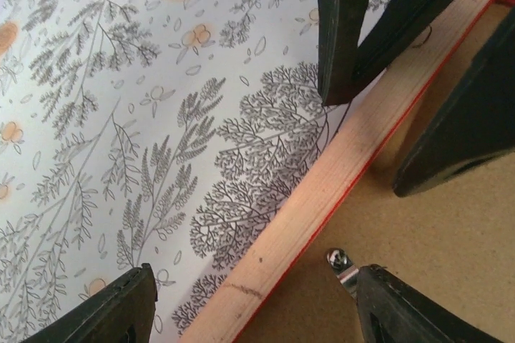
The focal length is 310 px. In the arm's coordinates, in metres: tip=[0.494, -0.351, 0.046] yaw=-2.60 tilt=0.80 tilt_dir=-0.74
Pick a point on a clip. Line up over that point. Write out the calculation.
Clip: at (337, 259)
Spot straight below the gripper: (265, 281)
Gap right in the image ≈ 0.024 m
Gap up in the image ≈ 0.008 m
Image right, in the arm's axes = (cos(yaw), sin(yaw)) = (cos(-2.60), sin(-2.60)) = (-0.857, -0.516)
Image up, in the arm's axes = (-sin(yaw), cos(yaw)) = (0.516, -0.857)
Move = gap right × image right + gap up × image up = 0.024 × (-0.857, -0.516) + 0.008 × (0.516, -0.857) = (-0.016, -0.019) m
Target = tip + move = (0.494, -0.351) + (-0.016, -0.019) = (0.478, -0.370) m
Length of the move = √((-0.016)² + (-0.019)²) = 0.025 m
Lined up to begin with (within 0.02 m)? 0.025 ≥ 0.02, so no
